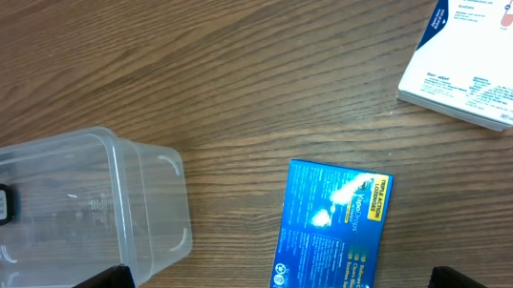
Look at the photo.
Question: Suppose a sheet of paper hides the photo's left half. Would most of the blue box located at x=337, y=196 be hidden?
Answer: no

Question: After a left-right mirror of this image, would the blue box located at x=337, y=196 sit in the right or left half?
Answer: left

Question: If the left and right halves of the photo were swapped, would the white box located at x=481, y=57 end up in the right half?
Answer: no

